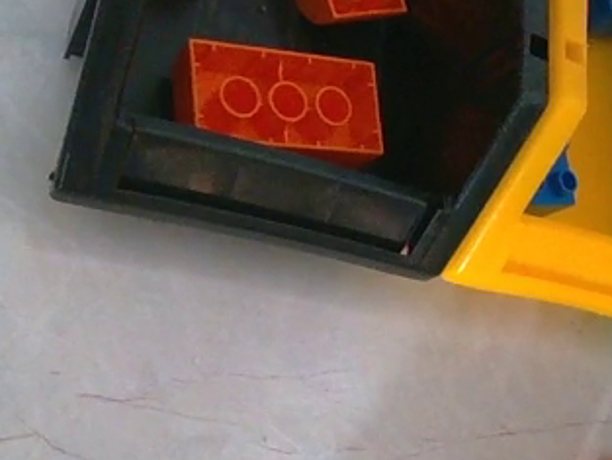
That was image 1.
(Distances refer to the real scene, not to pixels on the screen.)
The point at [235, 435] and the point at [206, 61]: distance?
About 11.3 centimetres.
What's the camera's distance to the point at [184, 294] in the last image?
About 23.7 centimetres.
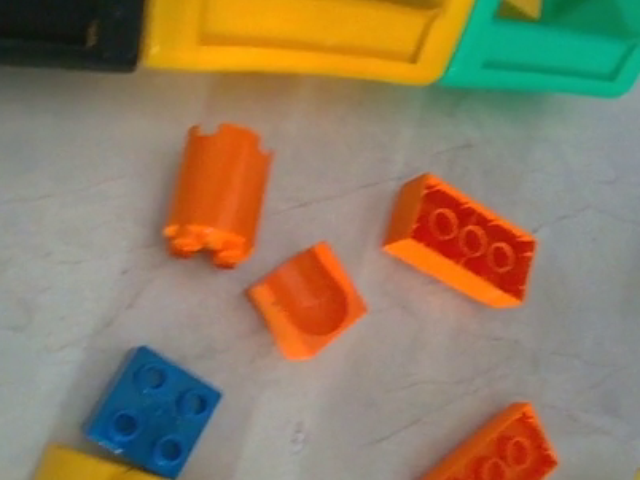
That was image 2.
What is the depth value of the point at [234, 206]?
About 20.7 centimetres.
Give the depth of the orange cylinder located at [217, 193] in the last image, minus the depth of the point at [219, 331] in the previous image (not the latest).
-3.4 centimetres.
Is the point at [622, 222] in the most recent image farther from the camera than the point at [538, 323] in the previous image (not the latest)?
Yes.
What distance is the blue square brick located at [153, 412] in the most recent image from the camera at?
About 19.1 centimetres.
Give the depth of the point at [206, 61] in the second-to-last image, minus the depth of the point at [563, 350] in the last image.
-7.3 centimetres.
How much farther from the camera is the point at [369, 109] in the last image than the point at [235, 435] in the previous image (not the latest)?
4.6 centimetres.
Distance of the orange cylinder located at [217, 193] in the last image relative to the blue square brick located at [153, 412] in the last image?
About 7.3 centimetres.
